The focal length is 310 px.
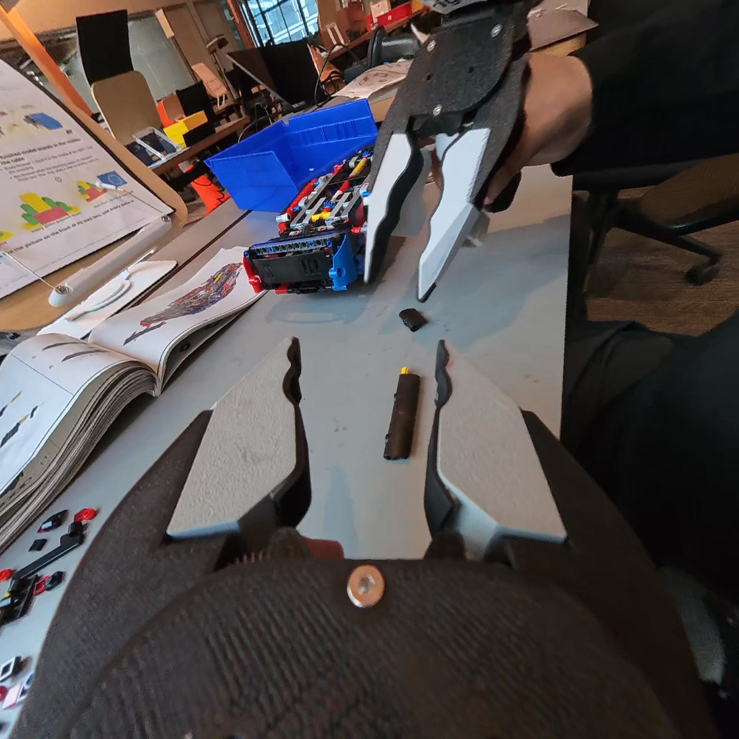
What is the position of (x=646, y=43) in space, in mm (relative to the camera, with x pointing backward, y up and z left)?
(-198, 208, -177)

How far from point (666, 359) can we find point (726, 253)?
131.9cm

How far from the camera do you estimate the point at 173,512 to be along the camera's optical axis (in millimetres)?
64

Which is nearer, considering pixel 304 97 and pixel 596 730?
pixel 596 730

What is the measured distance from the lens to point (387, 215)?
8.89 inches

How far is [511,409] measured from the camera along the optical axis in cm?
9.1

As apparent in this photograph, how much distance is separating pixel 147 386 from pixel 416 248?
12.37 inches

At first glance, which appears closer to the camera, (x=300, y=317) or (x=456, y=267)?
(x=456, y=267)

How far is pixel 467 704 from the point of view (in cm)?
3.9

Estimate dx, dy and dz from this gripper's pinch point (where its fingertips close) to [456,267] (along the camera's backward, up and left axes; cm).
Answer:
(-15.2, 8.5, -8.6)

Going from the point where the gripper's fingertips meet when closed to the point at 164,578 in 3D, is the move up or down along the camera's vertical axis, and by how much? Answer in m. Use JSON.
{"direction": "down", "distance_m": 0.051}

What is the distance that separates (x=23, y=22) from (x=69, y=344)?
7.773 m

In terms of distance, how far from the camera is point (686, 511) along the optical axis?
108mm

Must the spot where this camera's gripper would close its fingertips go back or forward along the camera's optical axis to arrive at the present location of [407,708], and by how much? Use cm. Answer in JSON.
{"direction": "back", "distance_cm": 11.4}

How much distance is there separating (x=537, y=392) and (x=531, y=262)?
0.473ft

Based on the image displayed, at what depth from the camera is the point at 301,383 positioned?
26.1 cm

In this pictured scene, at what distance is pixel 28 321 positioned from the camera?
1.229 feet

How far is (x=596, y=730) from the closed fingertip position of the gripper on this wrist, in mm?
132

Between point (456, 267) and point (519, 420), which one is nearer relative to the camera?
point (519, 420)

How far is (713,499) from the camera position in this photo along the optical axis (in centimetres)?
10.1

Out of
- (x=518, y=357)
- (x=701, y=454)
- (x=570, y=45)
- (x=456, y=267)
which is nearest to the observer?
(x=701, y=454)

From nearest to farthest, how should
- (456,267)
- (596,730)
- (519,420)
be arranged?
(596,730) < (519,420) < (456,267)

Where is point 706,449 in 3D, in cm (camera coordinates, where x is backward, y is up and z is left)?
(-10.7, -2.8, -11.7)

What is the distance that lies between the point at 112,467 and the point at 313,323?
0.696ft

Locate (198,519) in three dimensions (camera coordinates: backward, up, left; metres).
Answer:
(-0.063, -0.031, 0.035)

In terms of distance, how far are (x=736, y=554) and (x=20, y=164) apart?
73.3 cm

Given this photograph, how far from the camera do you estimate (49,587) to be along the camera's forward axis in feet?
0.651
